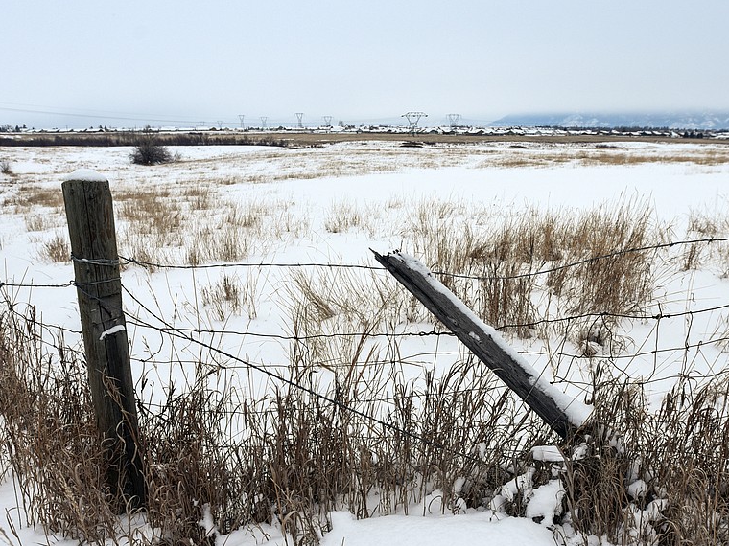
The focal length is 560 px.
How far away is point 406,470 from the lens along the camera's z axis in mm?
2581

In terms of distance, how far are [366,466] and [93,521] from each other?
120 cm

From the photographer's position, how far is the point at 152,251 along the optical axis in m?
9.83

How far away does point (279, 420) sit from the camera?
8.33 ft

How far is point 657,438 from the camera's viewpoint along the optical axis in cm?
228

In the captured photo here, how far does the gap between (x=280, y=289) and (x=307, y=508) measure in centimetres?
451

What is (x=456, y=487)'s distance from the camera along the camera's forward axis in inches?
103

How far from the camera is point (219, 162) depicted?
46084 mm

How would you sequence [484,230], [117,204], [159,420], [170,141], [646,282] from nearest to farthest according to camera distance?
1. [159,420]
2. [646,282]
3. [484,230]
4. [117,204]
5. [170,141]

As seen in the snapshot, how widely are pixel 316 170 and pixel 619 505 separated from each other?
28573 mm

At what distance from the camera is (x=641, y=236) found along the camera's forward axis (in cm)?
658

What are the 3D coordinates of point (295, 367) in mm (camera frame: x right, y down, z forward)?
(-314, 445, 2626)

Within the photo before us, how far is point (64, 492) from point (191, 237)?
29.0ft

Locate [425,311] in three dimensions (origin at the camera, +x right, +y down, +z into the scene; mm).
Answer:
(613, 389, 5472)

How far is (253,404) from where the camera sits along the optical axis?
261cm

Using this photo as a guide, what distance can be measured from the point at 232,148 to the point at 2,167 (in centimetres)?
2523

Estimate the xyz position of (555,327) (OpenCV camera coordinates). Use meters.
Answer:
(1.72, 0.48, 4.82)

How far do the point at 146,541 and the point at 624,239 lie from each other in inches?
260

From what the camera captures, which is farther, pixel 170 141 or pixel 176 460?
pixel 170 141

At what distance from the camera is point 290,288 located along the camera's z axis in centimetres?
670

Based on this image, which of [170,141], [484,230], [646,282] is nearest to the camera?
[646,282]

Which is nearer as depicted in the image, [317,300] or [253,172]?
[317,300]
